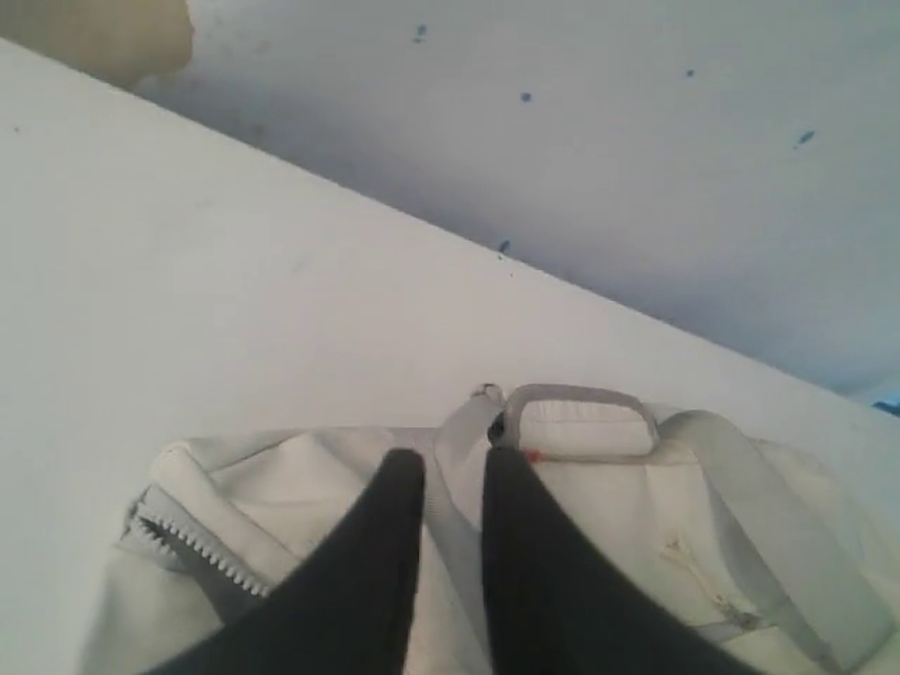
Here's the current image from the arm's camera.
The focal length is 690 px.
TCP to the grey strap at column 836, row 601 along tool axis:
0.21 metres
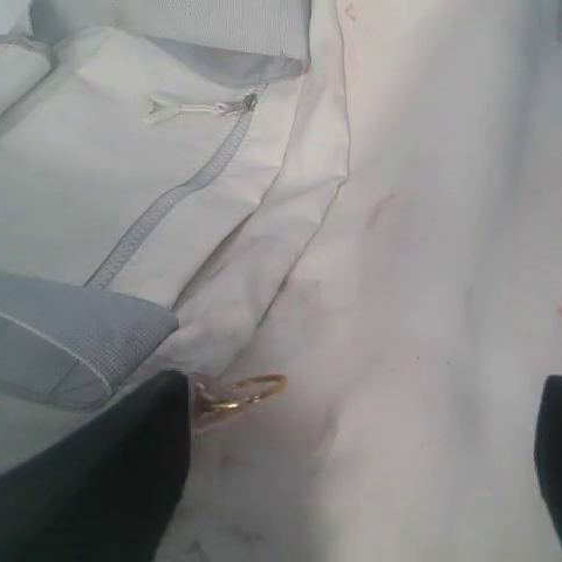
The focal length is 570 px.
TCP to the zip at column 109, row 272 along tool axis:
0.14 metres
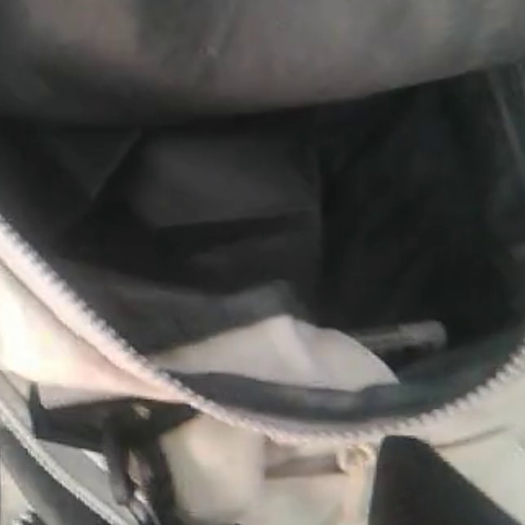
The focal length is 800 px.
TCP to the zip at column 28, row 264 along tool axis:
0.08 metres
